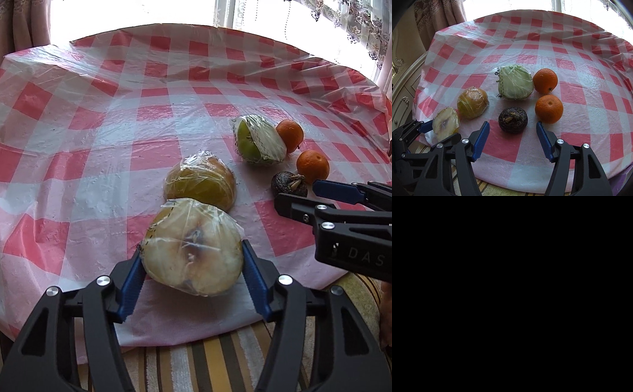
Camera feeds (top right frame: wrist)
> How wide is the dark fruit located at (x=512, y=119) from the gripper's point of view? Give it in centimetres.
4.0
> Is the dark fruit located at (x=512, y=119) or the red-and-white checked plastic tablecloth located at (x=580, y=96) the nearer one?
dark fruit
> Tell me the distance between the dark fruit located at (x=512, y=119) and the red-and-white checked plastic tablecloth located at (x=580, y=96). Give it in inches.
5.6
